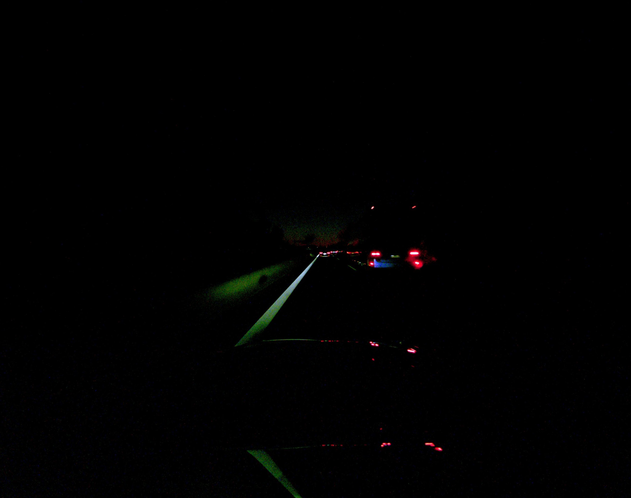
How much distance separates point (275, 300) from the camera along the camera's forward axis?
6931mm

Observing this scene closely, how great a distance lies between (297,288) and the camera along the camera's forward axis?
29.5 ft

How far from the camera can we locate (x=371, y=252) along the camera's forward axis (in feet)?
43.3

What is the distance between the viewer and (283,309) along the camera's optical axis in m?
5.93

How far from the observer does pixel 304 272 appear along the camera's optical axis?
15.3 m

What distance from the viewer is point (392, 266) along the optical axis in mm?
11876

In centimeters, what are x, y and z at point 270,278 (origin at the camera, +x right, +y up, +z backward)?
(-230, -141, -1102)

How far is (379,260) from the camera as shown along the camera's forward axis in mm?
11859

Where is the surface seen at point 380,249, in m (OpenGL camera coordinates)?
(3.06, -0.09, -11.88)

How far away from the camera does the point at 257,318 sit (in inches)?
201

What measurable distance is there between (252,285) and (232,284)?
1.69 meters

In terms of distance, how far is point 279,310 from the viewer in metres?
5.77

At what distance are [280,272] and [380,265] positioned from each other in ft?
18.3

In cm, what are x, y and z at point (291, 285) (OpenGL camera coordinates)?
(-119, -156, -982)
